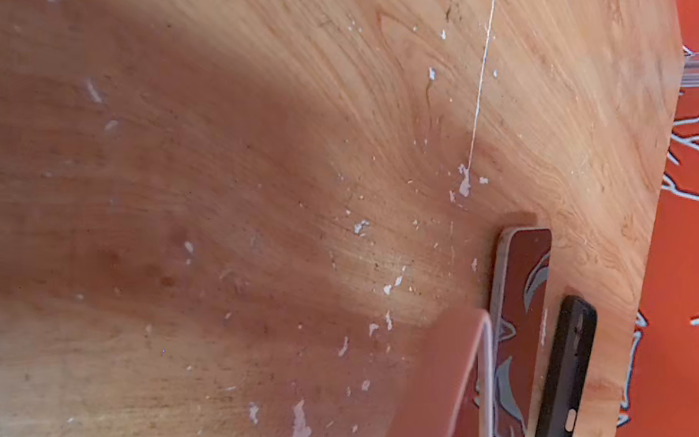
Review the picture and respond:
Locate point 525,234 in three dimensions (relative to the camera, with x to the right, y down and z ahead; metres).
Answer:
(0.109, 0.009, 0.314)

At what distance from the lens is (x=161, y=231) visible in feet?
0.485

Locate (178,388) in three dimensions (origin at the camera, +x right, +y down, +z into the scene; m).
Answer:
(-0.047, 0.045, 0.154)

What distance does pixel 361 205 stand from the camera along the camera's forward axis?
0.684 ft

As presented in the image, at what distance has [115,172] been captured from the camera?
0.138 metres

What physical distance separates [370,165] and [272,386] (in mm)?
86

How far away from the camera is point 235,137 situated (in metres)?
0.164

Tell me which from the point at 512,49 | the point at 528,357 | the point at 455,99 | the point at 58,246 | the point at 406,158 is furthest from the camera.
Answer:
the point at 528,357

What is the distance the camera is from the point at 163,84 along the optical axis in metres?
0.146

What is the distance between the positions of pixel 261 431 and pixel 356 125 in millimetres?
107

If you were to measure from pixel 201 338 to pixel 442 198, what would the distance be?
13.7 centimetres

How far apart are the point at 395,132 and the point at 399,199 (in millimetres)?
26

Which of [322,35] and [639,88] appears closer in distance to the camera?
[322,35]

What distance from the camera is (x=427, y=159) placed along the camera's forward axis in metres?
0.241

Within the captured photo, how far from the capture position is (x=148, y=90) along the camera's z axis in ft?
0.470

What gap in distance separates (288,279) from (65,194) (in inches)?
2.83

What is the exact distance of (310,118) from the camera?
0.185 meters

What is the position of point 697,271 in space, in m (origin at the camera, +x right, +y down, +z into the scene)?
(0.510, 0.071, 0.713)

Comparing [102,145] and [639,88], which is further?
[639,88]

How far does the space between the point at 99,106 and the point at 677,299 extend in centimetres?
80.6

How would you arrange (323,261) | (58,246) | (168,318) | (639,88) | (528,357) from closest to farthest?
1. (58,246)
2. (168,318)
3. (323,261)
4. (528,357)
5. (639,88)

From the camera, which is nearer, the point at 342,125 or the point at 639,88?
the point at 342,125

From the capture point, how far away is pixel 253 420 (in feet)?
0.575
